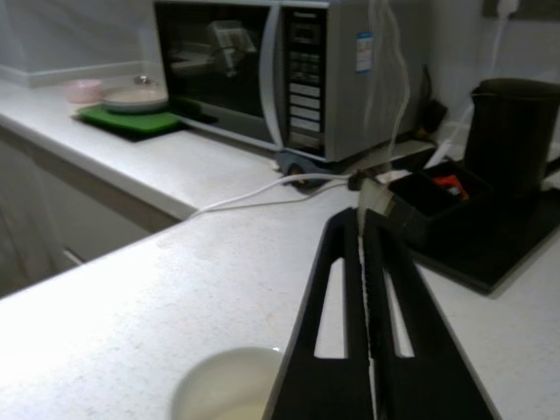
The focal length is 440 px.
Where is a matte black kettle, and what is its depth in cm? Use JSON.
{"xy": [516, 102], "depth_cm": 58.7}
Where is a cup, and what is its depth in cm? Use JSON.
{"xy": [219, 398], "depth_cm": 28.1}
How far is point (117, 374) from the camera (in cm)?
40.6
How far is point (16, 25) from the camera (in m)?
1.200
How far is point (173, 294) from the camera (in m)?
0.506
